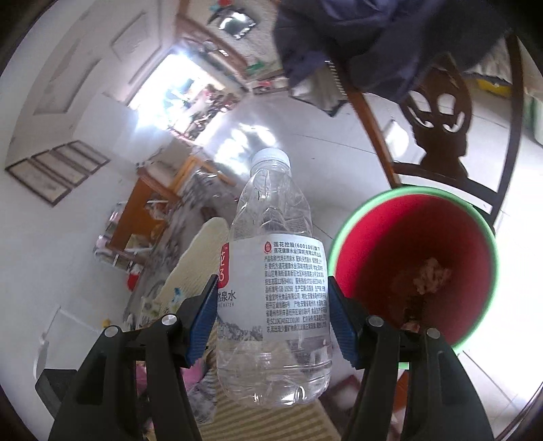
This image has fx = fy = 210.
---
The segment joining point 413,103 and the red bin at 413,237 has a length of 0.27 metres.
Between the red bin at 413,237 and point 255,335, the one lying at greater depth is the red bin at 413,237.
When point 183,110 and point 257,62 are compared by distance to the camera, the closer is point 257,62.
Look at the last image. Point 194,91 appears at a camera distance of 4.11 metres.
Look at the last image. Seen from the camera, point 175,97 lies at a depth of 3.98 metres.
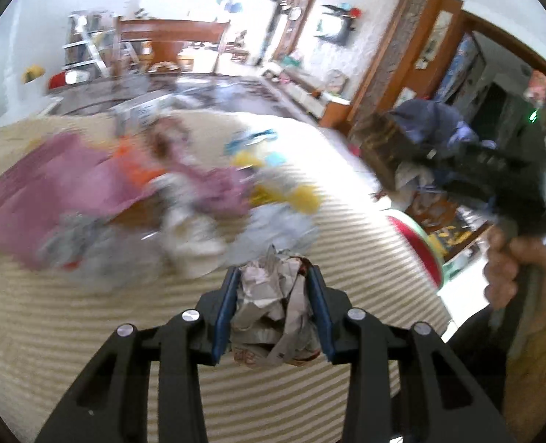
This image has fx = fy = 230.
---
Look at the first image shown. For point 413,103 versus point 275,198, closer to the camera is point 275,198.
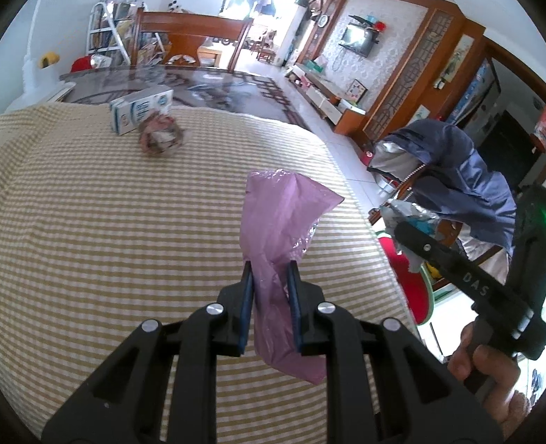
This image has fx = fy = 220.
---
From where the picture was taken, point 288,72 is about 3.34 metres away.
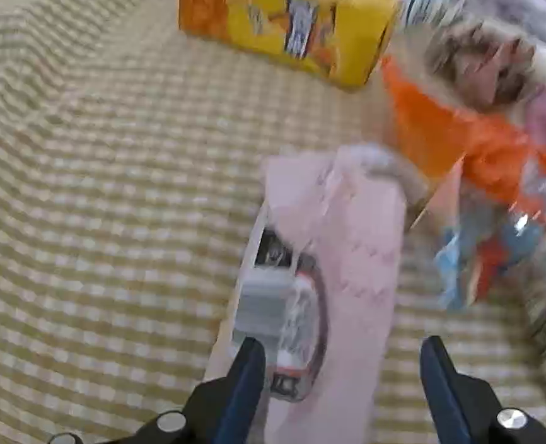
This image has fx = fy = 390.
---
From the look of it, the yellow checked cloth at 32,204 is 0.17 metres from the camera.
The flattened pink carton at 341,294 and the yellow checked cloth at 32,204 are 0.16 metres apart.
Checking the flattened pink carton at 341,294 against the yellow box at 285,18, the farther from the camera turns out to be the yellow box.
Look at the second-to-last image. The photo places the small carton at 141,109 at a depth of 0.26 metres.
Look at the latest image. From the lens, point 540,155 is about 0.13 metres away.
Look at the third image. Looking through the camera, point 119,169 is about 0.23 metres away.
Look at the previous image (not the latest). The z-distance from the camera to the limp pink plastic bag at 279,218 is 0.12 metres.
